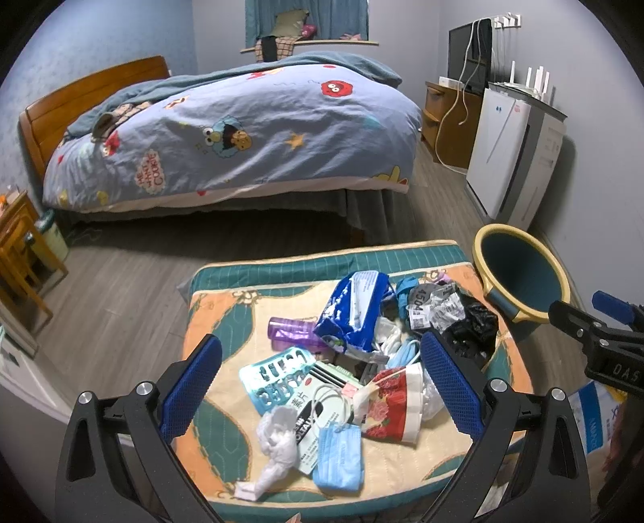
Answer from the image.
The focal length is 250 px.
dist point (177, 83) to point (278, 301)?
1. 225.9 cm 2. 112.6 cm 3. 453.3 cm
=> 2
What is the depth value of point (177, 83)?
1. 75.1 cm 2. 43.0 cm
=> 1
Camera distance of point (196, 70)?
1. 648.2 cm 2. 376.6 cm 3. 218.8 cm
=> 3
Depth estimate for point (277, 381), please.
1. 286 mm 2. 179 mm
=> 1
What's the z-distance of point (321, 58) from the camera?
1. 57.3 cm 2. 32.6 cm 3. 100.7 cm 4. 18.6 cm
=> 1
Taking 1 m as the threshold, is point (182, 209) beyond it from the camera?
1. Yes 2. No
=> 2
